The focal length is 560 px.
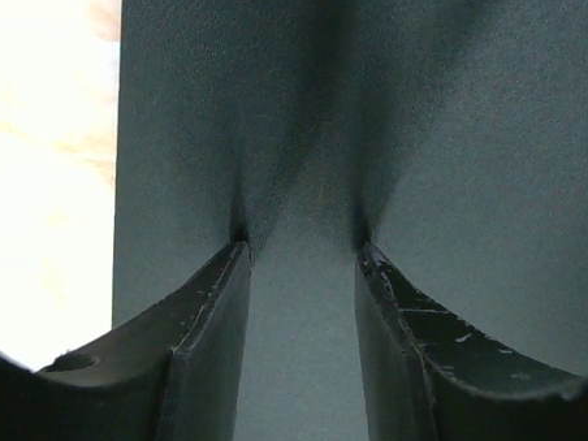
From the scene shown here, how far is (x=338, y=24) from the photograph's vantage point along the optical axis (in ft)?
0.38

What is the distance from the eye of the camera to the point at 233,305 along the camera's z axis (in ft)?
0.39

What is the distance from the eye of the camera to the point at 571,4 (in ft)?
0.37

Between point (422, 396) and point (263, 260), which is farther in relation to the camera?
point (263, 260)

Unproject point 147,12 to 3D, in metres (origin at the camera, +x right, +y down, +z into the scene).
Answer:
(-0.030, -0.042, 0.112)

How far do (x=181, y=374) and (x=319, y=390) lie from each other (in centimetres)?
11.7

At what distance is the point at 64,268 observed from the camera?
0.517 ft

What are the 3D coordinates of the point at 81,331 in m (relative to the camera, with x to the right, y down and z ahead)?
(-0.065, 0.034, 0.174)

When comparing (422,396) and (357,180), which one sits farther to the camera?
(357,180)

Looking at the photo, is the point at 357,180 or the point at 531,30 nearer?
the point at 531,30

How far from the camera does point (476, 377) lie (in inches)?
2.63

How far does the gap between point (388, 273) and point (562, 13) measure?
0.07 metres

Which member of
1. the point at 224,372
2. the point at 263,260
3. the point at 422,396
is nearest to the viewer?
the point at 422,396

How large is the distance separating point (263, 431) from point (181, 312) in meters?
0.11

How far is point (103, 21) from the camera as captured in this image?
0.11m

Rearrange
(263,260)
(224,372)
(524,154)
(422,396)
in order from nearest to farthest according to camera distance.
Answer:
(422,396), (224,372), (524,154), (263,260)

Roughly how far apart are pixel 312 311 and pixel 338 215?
33 mm

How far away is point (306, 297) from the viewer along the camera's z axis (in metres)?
0.16

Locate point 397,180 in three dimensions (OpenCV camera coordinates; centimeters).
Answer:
(2.5, -1.0, 13.8)

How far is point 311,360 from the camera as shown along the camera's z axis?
0.17 meters

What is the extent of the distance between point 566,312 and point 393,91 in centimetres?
8.8

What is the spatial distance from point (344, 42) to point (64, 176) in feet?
0.25

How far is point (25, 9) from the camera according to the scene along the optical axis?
0.11 meters
